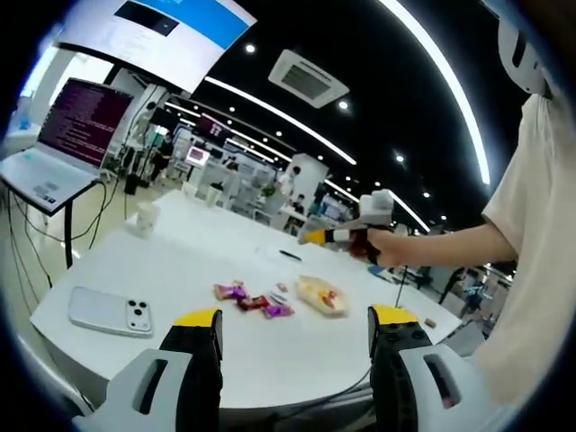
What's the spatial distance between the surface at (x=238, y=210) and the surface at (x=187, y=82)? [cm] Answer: approximately 251 centimetres
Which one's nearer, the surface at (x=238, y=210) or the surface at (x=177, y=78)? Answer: the surface at (x=177, y=78)
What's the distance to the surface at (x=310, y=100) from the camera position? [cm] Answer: approximately 249 centimetres
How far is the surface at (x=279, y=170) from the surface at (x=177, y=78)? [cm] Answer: approximately 518 centimetres
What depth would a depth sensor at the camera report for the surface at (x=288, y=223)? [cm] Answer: approximately 351 centimetres
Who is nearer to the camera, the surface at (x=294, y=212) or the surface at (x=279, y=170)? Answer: the surface at (x=294, y=212)
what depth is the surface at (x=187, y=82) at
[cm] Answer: approximately 37 centimetres
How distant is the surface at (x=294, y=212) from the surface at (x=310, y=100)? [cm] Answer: approximately 200 centimetres
